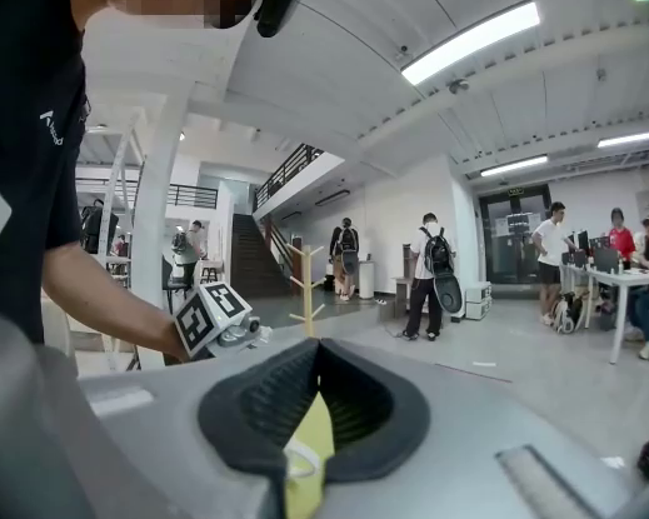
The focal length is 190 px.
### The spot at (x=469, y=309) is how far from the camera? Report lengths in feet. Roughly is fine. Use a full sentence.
The distance from the camera to the spot at (x=469, y=309) comes out to 9 feet.

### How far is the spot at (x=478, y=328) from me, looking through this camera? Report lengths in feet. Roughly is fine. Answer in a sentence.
The range from the camera to the spot at (x=478, y=328) is 8 feet.

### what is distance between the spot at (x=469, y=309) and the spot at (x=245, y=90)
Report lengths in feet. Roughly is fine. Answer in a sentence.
The direct distance between the spot at (x=469, y=309) and the spot at (x=245, y=90) works out to 16 feet.

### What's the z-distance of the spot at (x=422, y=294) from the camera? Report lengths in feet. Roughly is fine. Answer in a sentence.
The spot at (x=422, y=294) lies at roughly 8 feet from the camera.

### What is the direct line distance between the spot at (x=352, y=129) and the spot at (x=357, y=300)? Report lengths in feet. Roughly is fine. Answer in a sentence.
The estimated distance from the spot at (x=357, y=300) to the spot at (x=352, y=129) is 10 feet.

